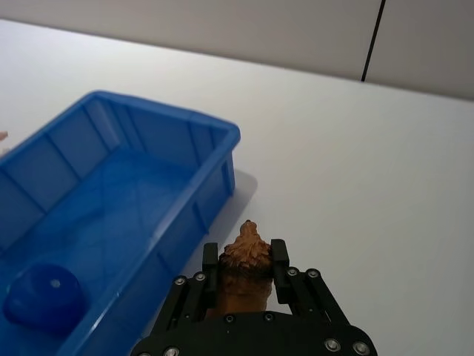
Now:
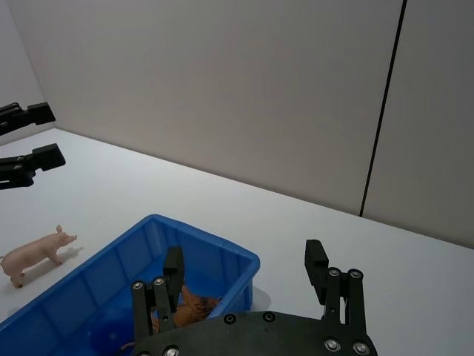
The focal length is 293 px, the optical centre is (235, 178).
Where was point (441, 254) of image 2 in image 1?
[458, 115]
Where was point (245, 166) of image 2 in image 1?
[216, 32]
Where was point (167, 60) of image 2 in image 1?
out of view
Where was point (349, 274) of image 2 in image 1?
on the gripper
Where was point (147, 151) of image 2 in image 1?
[93, 30]
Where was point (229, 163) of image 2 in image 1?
[196, 31]
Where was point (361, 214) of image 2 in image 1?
[363, 79]
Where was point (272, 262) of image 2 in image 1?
[257, 141]
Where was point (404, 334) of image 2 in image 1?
[417, 205]
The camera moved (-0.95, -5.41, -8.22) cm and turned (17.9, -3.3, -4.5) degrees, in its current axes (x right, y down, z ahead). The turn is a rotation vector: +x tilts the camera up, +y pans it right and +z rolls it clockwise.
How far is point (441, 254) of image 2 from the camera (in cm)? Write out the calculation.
Match in image 1: (458, 115)
Lens distortion: small
Corrected for the turn = (458, 115) rotated by (-17.9, 3.3, 4.5) degrees = (485, 226)
Disparity in x = 485 - 441 = 44 px
Pixels from centre = 485 - 235 = 250 px
Depth = (focal length * move right - pixels from centre * move ahead) / disparity = (293 * (-0.95) - 250 * (-8.22)) / 44 = (-278.35 - (-2055)) / 44 = 1776.65 / 44 = 40.4 cm
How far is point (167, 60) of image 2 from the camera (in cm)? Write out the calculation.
Match in image 1: out of view, so can't triangulate
Depth: about 57.5 cm
